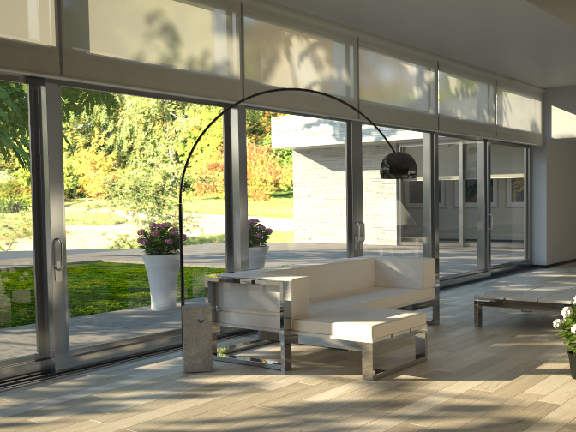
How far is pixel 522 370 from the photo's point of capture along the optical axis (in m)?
5.24

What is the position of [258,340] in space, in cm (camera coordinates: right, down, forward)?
(-25, 105, 641)

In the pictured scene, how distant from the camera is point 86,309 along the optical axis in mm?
5696

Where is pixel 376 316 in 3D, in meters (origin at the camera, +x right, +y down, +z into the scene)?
(0.64, 0.73, 5.44)

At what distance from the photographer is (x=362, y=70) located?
8.35 m

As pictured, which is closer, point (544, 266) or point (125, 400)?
point (125, 400)

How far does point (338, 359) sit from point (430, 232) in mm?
4356

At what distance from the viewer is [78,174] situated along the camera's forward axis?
18.5 feet

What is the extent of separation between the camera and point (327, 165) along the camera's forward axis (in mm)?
7964

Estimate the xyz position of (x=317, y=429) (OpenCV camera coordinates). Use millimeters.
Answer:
(157, 1134, 3991)

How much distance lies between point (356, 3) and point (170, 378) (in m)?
3.92

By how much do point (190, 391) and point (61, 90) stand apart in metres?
2.35

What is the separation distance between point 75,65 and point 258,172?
84.4 inches

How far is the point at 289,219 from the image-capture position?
7.45 meters

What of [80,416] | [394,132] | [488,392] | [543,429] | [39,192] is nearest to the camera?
[543,429]

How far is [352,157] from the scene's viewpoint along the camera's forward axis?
825 cm

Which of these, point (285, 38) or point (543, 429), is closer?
point (543, 429)

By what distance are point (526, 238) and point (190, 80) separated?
27.3ft

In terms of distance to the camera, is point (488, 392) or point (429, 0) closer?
point (488, 392)

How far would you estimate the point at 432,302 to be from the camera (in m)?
7.16

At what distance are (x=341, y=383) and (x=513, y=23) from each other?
4.80 metres

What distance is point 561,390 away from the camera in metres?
4.67

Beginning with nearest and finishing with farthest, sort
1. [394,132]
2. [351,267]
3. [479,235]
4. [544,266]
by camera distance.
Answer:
1. [351,267]
2. [394,132]
3. [479,235]
4. [544,266]
